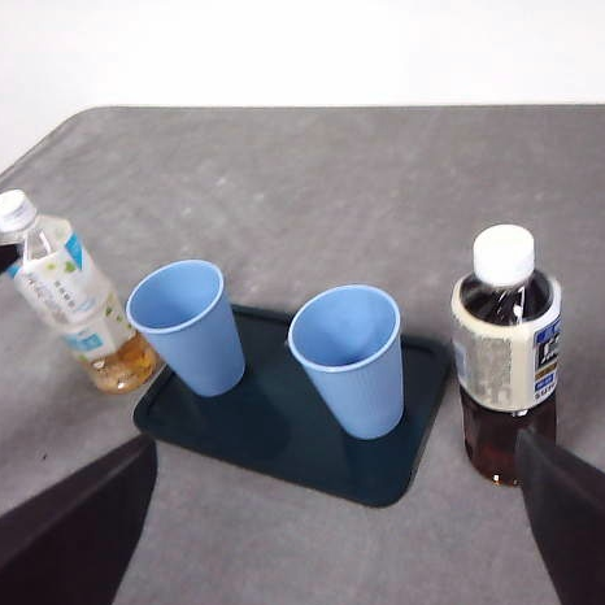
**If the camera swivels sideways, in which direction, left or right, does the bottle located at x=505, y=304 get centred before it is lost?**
right

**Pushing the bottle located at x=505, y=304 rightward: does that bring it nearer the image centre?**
no

